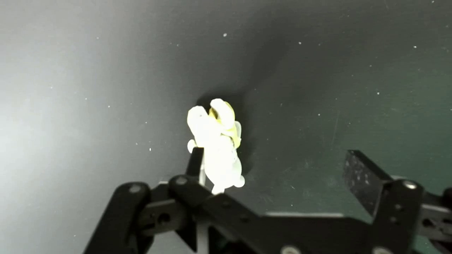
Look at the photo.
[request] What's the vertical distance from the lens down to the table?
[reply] 201mm
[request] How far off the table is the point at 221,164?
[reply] 31mm
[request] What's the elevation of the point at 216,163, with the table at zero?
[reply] 31mm
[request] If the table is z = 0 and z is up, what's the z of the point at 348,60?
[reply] 0mm
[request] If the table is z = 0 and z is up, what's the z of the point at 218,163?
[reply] 31mm
